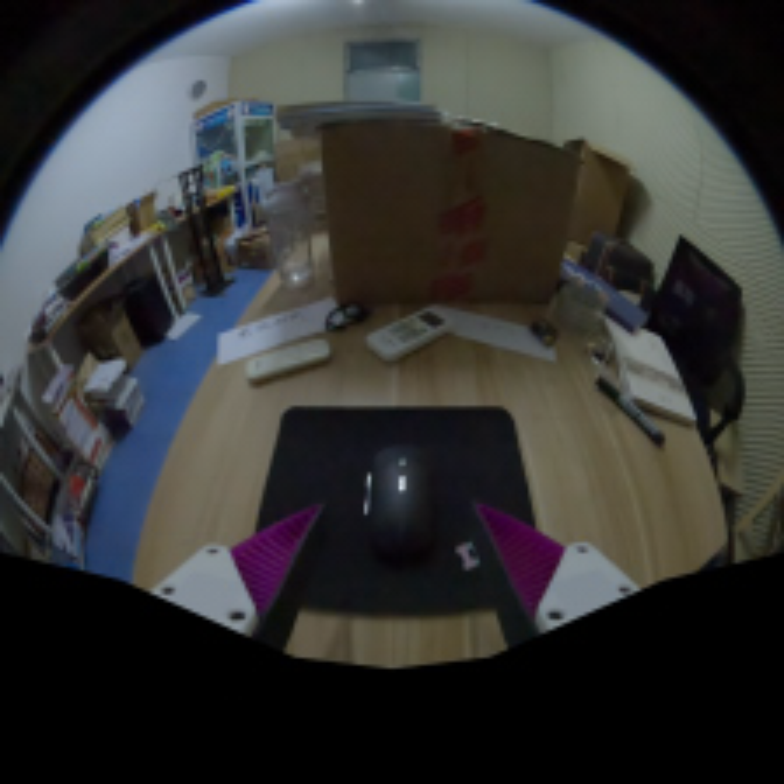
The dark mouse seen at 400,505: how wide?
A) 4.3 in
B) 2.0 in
B) 2.0 in
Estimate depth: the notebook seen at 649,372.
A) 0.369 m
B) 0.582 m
A) 0.369 m
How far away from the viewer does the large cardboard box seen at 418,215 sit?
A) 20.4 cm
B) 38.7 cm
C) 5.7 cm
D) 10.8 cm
B) 38.7 cm
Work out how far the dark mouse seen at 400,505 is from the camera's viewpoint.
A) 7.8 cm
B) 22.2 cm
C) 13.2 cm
B) 22.2 cm
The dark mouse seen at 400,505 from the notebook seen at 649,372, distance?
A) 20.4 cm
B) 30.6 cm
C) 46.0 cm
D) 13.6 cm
C) 46.0 cm
